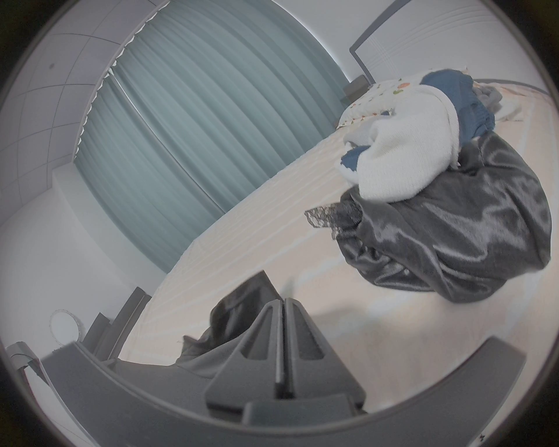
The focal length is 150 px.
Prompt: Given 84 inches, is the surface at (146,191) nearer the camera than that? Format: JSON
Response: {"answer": true}

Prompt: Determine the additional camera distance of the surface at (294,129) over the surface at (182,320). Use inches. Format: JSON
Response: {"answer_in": 35.1}

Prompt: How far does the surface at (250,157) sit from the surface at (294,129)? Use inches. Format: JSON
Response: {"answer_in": 18.3}

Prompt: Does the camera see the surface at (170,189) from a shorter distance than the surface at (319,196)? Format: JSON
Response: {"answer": false}

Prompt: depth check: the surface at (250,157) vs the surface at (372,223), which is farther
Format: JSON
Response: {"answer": "surface at (250,157)"}

